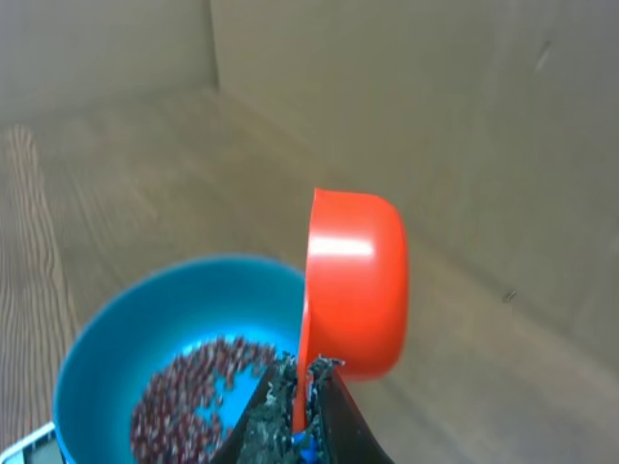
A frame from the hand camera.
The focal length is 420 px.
I'm checking: point (49, 391) further than 180 millimeters from the camera? Answer: yes
What depth does the camera see point (370, 179) at? (in millimetres) Roughly is fine. Number only. Answer: 563
What is the distance between the camera and point (146, 358)? (in millimetres) Roughly is fine. Number only. Answer: 304
Is point (610, 164) or is point (404, 370) the farther one from the camera? Answer: point (404, 370)
How far from point (49, 391) is point (359, 26)? (in millimetres) Roughly is fine. Number only. Answer: 475
Tell me the distance from the viewpoint to point (538, 427). (in millimetres) Roughly is fine. Number only. Answer: 312
